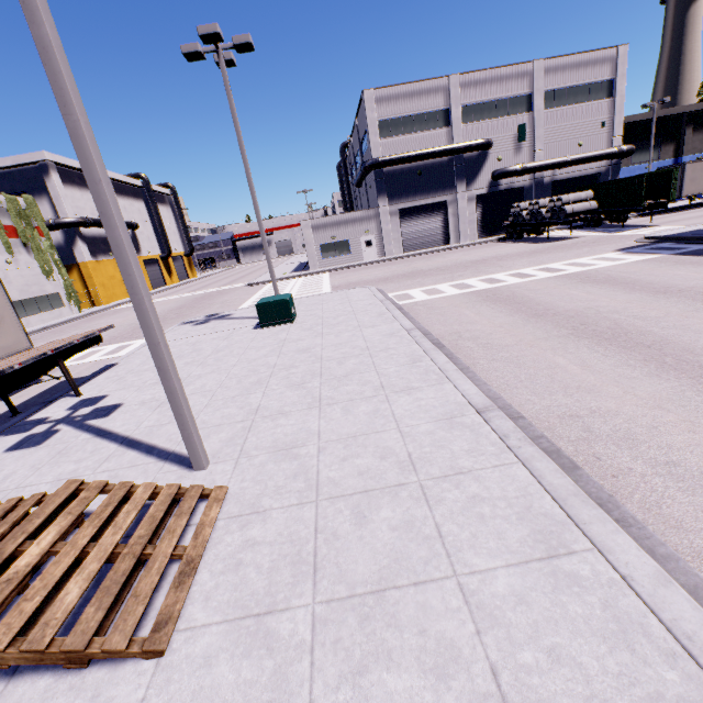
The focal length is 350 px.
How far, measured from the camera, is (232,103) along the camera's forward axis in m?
12.8

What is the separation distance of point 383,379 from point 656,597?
5051 mm

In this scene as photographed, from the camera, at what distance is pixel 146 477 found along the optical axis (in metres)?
5.35

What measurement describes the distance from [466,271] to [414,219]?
18500 mm

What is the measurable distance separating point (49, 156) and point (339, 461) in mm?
48028

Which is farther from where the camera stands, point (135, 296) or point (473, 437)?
point (473, 437)

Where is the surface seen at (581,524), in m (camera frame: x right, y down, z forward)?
(2.15, 1.61, 3.28)

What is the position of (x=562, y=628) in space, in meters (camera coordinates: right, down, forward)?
(1.53, 2.00, 2.54)

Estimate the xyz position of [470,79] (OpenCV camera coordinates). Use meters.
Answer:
(11.06, -25.23, 32.62)

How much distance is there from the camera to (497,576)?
2982 mm

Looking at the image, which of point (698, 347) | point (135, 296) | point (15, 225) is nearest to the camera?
point (135, 296)

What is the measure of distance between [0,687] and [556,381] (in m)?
7.83

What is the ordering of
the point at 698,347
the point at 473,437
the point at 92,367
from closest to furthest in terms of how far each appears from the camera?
1. the point at 473,437
2. the point at 698,347
3. the point at 92,367

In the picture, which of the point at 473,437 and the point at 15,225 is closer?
the point at 473,437

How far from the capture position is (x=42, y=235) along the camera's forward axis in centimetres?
3306

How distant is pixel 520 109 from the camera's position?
33750 millimetres

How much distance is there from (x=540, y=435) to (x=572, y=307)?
730cm

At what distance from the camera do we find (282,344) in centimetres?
1116

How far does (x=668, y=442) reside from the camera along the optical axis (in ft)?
14.8

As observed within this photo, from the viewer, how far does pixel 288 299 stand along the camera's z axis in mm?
13570

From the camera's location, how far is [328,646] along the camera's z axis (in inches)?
106

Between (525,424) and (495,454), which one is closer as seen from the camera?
(495,454)

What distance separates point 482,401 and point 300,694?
14.4 ft
